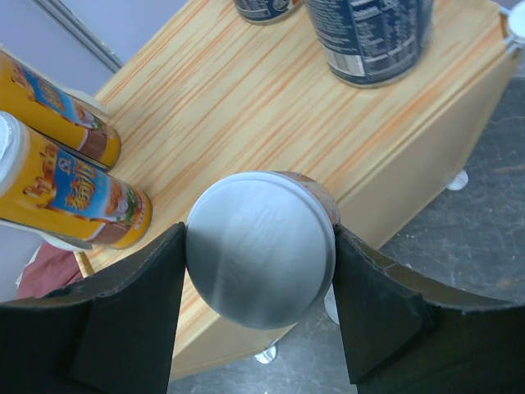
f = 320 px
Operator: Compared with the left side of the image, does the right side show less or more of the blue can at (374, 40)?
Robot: More
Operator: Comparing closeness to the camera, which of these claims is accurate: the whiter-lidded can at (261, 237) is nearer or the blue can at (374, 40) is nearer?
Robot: The whiter-lidded can is nearer
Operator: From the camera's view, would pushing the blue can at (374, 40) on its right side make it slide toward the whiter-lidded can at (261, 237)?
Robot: Yes
